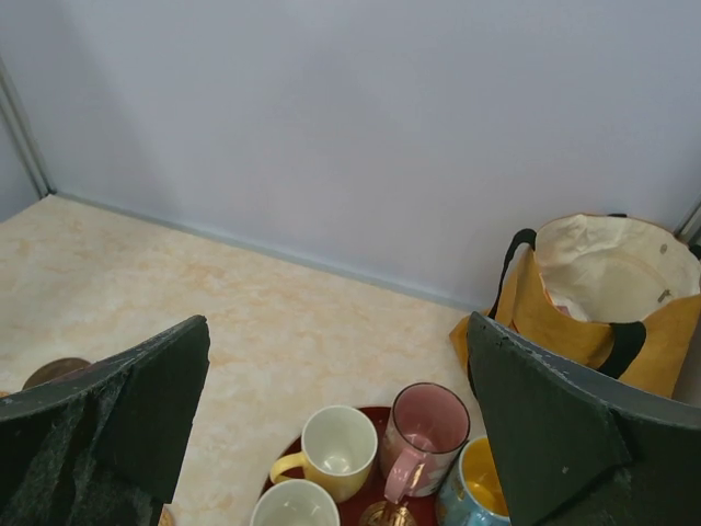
camera-frame move from the red tray at (366, 506) to the yellow-orange bag at (602, 289): 35.7 centimeters to the right, 25.0 centimeters up and 13.0 centimeters forward
direction to move the pink mug to reach the yellow-orange bag at (602, 289), left or right: right
Vertical direction in the photo, the yellow-orange bag at (602, 289) to the pink mug: down.
